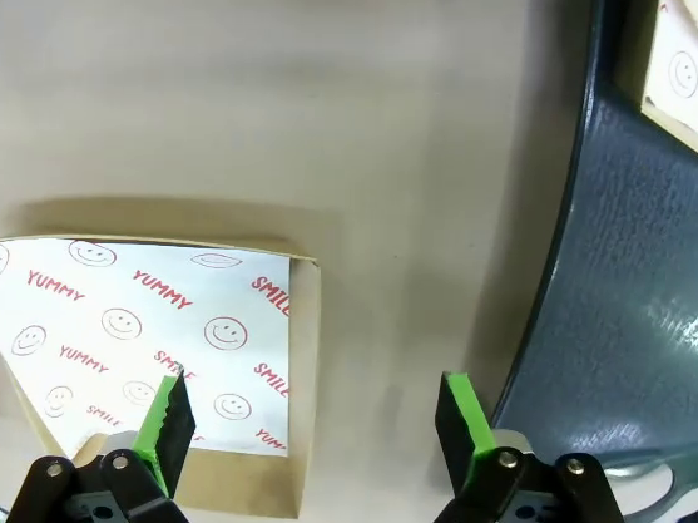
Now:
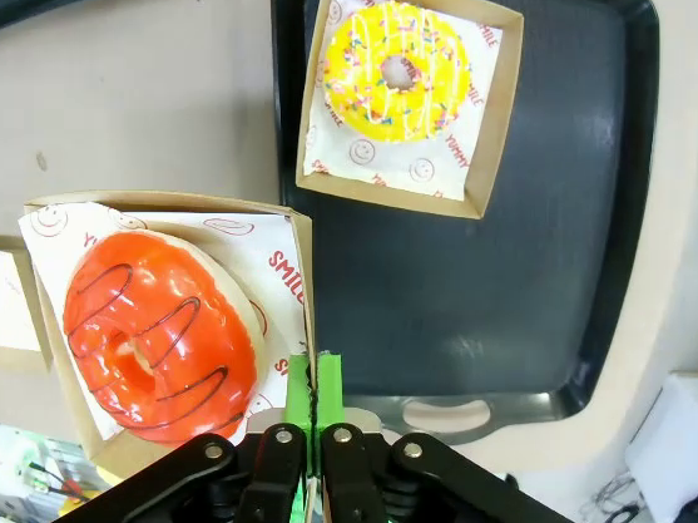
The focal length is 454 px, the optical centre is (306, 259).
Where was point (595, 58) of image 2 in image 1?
out of view
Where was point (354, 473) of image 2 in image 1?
on the gripper
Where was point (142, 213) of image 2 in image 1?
moved
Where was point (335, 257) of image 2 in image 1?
[590, 273]
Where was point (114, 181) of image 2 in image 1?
[116, 68]
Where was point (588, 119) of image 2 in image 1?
out of view
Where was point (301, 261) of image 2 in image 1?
moved
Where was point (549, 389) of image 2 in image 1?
out of view
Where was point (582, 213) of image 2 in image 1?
out of view
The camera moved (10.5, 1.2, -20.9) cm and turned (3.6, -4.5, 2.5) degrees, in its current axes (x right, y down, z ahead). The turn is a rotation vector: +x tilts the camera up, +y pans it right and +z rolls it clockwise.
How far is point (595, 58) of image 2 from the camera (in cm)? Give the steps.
In image 1: out of view, so can't triangulate
Depth by eye: about 27.2 cm
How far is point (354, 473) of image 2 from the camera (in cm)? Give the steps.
In image 1: it moves with the camera, so can't triangulate
Depth by eye: about 8.7 cm
